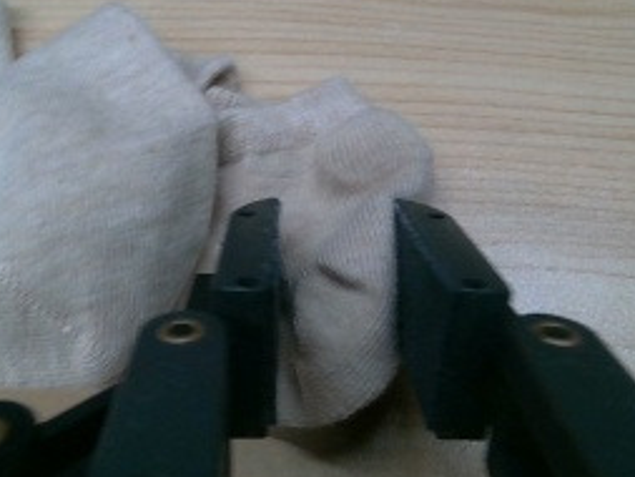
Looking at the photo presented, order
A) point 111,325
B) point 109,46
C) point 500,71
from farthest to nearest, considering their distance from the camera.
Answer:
point 500,71, point 109,46, point 111,325

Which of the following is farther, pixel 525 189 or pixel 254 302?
pixel 525 189

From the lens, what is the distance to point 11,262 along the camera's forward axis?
0.282ft

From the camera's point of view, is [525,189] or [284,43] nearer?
[525,189]

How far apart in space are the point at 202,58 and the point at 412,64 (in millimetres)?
55

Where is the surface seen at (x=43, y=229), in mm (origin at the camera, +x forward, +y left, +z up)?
(87, 45, 1)

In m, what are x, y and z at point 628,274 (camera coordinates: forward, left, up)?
(0.116, -0.064, -0.007)

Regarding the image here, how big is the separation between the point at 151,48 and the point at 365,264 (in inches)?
2.60

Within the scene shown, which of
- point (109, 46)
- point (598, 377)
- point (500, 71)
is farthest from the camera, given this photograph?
point (500, 71)

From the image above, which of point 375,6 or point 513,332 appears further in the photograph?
point 375,6

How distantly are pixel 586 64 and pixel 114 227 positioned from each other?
0.402 feet

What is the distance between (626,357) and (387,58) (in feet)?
0.29

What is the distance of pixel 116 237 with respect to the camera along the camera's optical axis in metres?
0.09

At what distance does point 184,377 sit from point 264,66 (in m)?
0.10

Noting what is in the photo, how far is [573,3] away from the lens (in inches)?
5.96

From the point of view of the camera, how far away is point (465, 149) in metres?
0.13

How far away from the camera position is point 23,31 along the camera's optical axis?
14.9 centimetres

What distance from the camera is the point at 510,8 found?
5.93 inches

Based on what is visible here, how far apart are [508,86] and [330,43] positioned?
4.7 cm

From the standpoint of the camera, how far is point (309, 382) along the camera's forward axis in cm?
8.5

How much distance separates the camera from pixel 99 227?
9.1 centimetres

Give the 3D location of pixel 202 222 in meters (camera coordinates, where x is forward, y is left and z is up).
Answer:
(0.093, 0.020, 0.003)

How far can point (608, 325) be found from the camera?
0.365 feet
